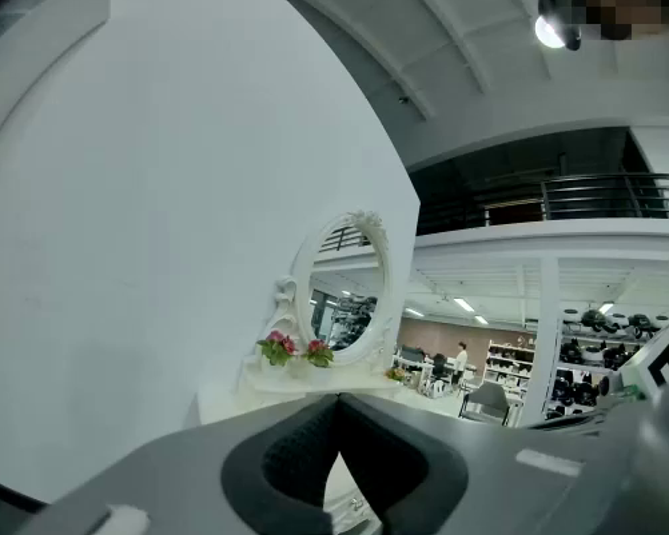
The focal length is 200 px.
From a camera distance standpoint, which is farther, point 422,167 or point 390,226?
point 422,167

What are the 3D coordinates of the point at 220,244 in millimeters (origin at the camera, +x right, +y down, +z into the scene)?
(-335, -74, 560)

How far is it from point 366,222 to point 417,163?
4.16 m

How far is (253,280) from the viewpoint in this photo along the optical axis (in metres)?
0.62

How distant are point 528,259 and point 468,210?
138.9cm

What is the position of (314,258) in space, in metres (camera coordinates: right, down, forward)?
(-0.071, -0.034, 0.719)

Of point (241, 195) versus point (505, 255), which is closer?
point (241, 195)

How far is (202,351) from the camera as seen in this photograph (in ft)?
1.63

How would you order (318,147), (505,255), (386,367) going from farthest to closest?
1. (505,255)
2. (386,367)
3. (318,147)

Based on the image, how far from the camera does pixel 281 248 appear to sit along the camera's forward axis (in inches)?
27.04

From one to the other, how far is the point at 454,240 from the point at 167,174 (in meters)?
3.32

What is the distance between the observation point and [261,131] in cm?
64.6

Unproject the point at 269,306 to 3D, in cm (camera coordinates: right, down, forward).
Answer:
(-21.9, 12.6, 64.6)

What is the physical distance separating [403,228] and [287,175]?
2.476 feet

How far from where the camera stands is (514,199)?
267.4 cm

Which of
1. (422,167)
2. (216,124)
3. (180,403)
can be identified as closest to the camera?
(180,403)

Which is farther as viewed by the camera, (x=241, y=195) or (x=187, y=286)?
(x=241, y=195)

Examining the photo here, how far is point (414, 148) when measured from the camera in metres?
4.13

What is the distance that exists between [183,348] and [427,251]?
3490 millimetres

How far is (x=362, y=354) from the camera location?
838 mm

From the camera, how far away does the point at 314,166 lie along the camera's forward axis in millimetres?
790

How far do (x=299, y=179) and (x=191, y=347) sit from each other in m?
0.68

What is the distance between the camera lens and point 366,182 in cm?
98.8
